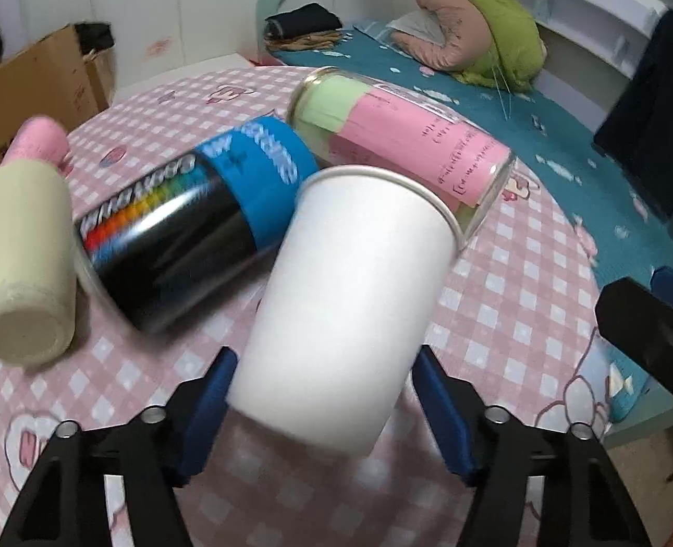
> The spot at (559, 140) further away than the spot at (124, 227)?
Yes.
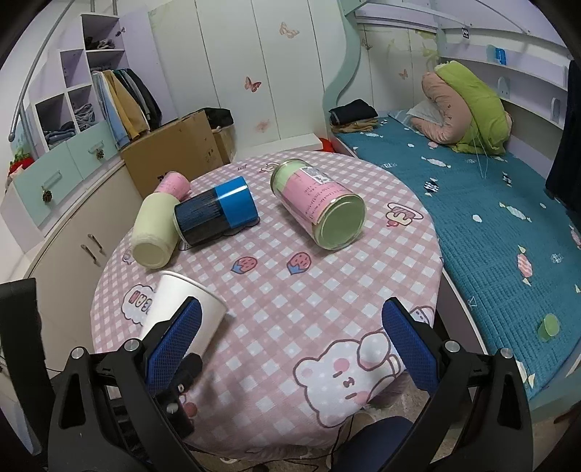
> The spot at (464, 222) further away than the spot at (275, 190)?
Yes.
